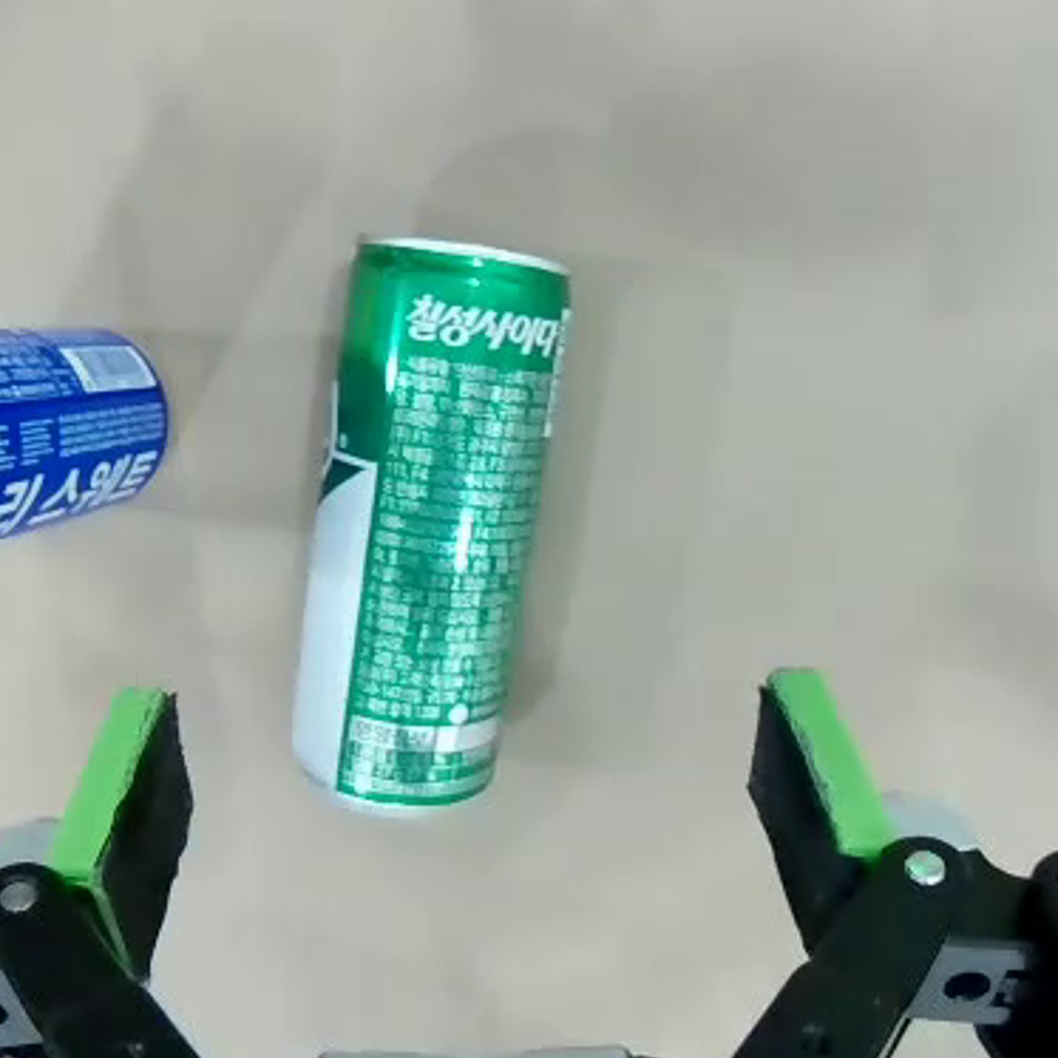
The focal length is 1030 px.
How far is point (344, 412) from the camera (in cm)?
22.7
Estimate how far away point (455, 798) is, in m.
0.231
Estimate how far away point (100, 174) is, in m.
0.279
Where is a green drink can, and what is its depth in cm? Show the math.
Position in the image: (458, 330)
Edge pixels: (386, 808), (467, 246)
Span in pixels = √((467 − 386)² + (808 − 246)²) = 568 px
Real span ≈ 12.8 cm
Distance = focal length × real span ÷ span in pixels = 1030 × 12.8 ÷ 568 = 23.2 cm
